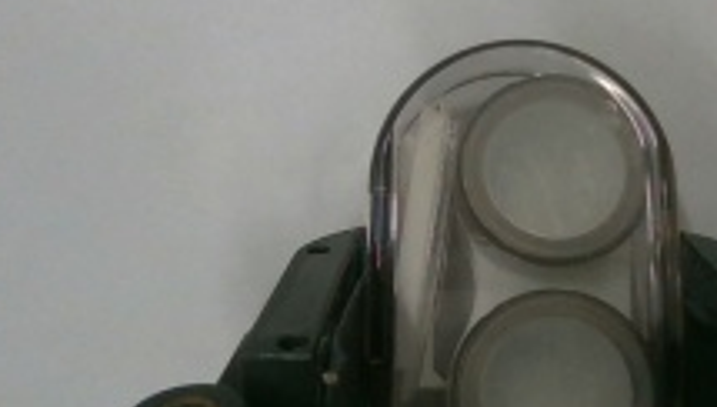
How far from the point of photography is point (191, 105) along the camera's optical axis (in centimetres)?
12.3

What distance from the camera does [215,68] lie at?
0.124 m

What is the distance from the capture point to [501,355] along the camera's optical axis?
7.8 centimetres

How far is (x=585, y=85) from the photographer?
0.081 meters

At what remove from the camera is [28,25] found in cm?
12.9

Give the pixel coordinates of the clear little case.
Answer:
(521, 285)

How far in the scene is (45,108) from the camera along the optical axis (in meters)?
0.125

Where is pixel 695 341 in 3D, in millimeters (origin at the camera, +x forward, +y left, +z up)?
(79, -39, -16)

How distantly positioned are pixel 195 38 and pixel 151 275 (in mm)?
40

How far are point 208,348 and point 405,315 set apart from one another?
1.62 inches

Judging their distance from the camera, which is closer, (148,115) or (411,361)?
(411,361)

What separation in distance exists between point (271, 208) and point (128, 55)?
3.5 cm

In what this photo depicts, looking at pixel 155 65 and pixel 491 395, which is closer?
pixel 491 395

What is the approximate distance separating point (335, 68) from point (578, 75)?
4.8cm

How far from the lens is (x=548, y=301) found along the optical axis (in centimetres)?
7.7

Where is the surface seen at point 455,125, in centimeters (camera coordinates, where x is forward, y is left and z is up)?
(8.5, -1.2, 0.9)

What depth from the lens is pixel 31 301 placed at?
11.8cm

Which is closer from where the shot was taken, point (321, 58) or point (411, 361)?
point (411, 361)
